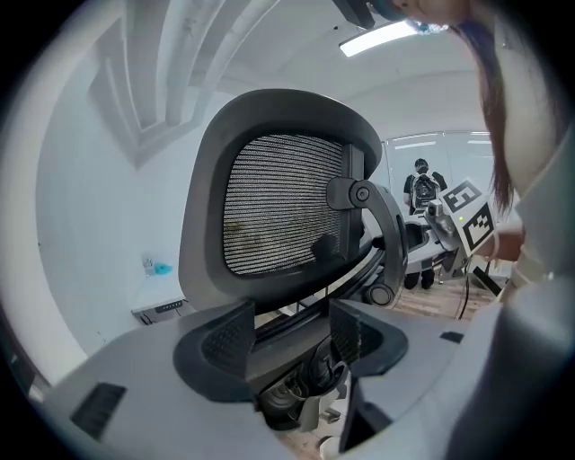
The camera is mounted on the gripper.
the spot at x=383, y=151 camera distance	2003mm.
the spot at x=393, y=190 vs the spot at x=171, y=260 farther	The spot at x=393, y=190.
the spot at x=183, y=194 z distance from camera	908mm.
